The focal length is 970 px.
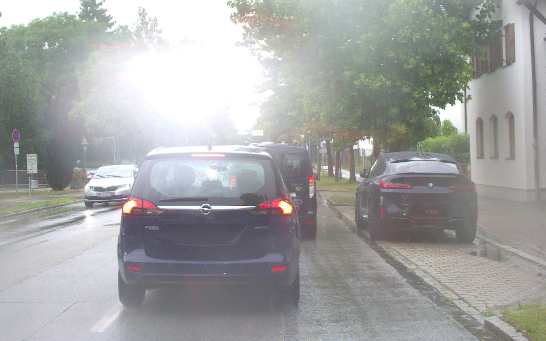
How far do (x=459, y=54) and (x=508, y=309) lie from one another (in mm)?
19040

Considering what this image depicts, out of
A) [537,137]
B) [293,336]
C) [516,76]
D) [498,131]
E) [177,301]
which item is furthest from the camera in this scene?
[498,131]

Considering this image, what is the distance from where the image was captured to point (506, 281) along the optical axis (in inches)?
480

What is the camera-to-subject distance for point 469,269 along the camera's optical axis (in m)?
13.6

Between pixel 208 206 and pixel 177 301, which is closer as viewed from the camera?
pixel 208 206

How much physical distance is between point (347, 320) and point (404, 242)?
8.19 m

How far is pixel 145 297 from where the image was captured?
29.1 feet

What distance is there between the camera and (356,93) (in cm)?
2974

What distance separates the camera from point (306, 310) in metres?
9.38

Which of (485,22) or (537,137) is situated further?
(485,22)

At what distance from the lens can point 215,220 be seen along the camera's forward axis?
352 inches

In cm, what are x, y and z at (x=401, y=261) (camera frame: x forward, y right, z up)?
(1466, 195, -142)

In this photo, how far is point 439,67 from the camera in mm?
28713

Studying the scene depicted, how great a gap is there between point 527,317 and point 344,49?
2134 cm

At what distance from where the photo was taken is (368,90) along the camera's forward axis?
31578 mm

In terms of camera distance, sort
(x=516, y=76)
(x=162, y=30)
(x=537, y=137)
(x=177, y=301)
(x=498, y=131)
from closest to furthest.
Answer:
1. (x=177, y=301)
2. (x=537, y=137)
3. (x=516, y=76)
4. (x=498, y=131)
5. (x=162, y=30)

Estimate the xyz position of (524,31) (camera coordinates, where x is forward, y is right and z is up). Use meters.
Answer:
(29.07, 7.56, 4.03)

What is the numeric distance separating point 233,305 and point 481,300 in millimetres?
3155

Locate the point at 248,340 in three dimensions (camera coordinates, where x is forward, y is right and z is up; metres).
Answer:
(8.11, -0.19, -1.44)

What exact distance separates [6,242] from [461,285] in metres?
9.03

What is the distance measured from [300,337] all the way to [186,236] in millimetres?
1402

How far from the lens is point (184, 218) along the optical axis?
29.4 ft

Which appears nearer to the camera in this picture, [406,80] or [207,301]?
[207,301]
